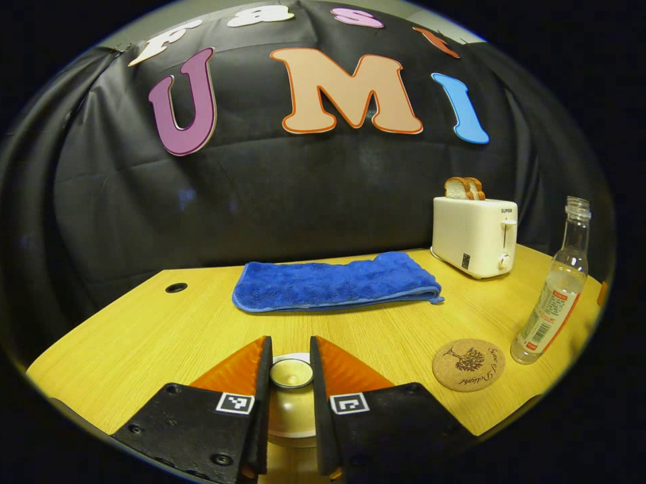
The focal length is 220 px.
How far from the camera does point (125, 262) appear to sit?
428 millimetres

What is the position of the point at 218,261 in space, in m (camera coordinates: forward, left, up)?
(0.515, 0.273, -0.059)

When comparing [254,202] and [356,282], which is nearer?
[356,282]

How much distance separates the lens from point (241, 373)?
90 millimetres

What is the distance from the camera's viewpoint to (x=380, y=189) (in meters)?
0.48

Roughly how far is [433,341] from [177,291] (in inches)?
19.01

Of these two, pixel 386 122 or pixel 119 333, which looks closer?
pixel 119 333

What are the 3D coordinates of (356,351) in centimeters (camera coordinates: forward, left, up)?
(20.9, -4.1, -13.7)

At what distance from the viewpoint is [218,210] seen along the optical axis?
1.528 feet

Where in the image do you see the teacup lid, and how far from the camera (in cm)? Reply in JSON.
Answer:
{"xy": [290, 373], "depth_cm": 10.8}

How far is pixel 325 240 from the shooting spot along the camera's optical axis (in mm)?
519

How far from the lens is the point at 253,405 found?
0.06 m

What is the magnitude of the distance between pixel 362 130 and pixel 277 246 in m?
0.38

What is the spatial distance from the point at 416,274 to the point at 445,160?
0.37 m

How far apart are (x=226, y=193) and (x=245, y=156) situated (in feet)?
0.35

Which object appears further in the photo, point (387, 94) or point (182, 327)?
point (387, 94)

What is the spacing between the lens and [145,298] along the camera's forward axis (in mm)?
333

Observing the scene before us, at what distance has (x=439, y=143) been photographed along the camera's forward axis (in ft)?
1.47
